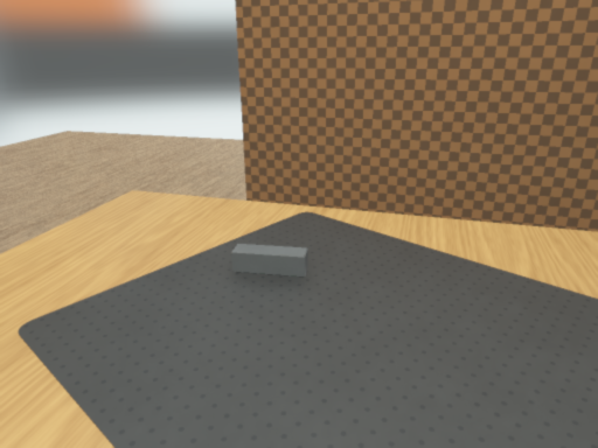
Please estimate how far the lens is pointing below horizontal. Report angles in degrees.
22
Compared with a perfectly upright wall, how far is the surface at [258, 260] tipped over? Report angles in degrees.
1
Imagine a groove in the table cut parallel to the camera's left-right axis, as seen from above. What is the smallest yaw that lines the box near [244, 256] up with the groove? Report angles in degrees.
10
